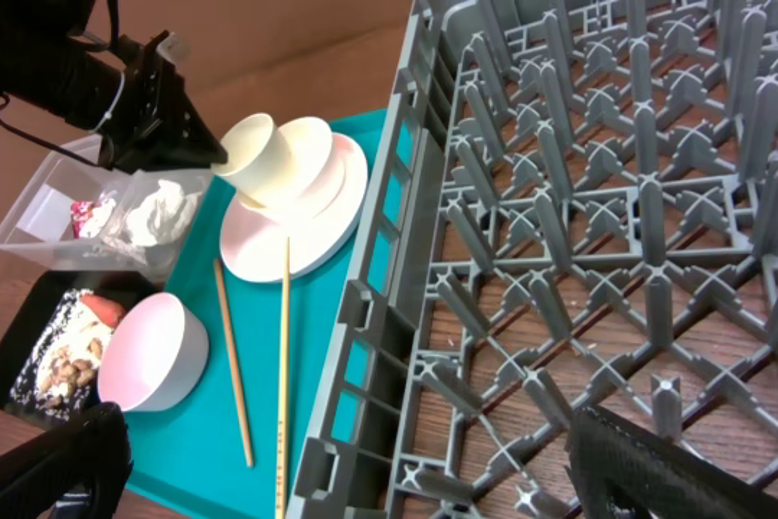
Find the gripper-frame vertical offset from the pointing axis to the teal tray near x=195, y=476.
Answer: Move 26.6 centimetres down.
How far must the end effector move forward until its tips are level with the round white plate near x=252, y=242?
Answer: The round white plate near x=252, y=242 is 36.9 centimetres ahead.
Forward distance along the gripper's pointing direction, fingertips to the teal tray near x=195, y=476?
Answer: 21.3 centimetres from the fingertips.
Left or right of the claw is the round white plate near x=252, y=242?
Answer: Left, no doubt.
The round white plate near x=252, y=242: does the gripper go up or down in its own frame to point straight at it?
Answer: You'd move down.
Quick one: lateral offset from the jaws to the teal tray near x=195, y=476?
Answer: 13.3 centimetres to the left, more or less.
